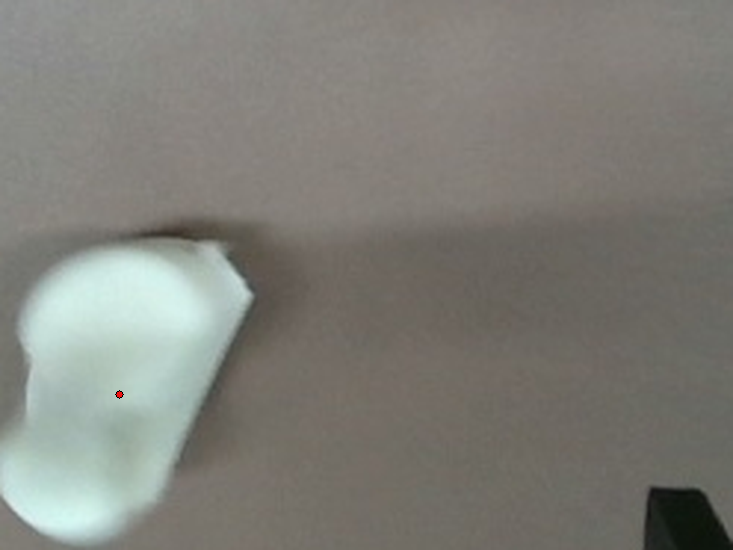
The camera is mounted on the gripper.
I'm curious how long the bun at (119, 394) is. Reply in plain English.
Measured along its longest side, the bun at (119, 394) is about 6.9 cm.

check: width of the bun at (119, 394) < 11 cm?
Yes.

